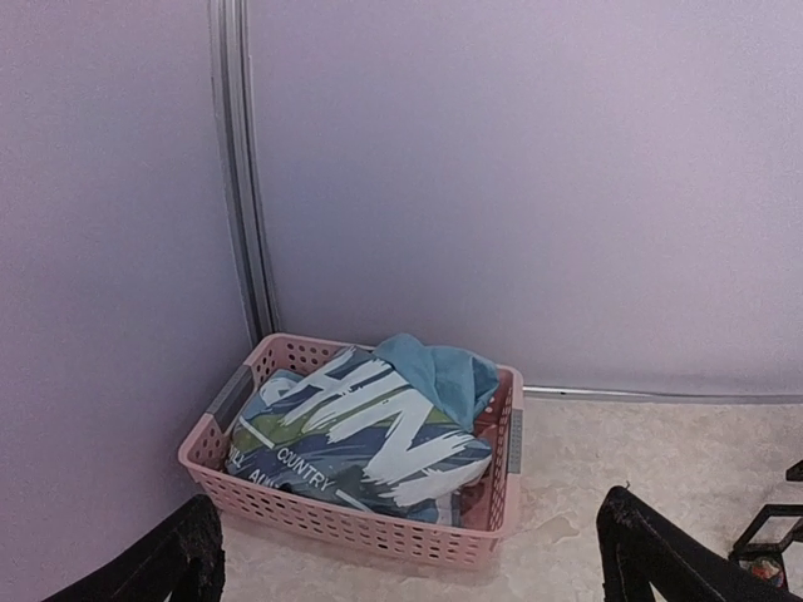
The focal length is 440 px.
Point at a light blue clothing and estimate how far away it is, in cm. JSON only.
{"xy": [453, 376], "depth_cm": 44.1}
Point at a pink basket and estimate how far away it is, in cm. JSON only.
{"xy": [439, 548], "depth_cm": 32.1}
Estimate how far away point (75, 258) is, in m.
0.26
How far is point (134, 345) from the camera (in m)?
0.33
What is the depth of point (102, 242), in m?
0.28
